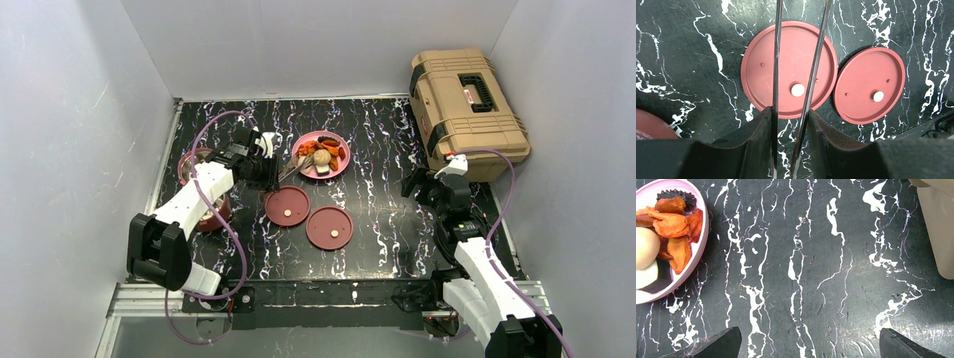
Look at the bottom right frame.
### How far ahead of the fingertips, along the approach axis, is the pale bun at pixel x=636, y=247?
178 millimeters

### Would the gripper have to move left or right to meet the pale bun at pixel x=636, y=247?
left

